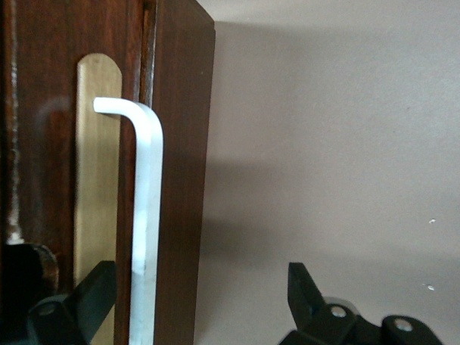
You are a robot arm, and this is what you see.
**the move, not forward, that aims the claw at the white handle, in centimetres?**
left 2.3 and up 8.6

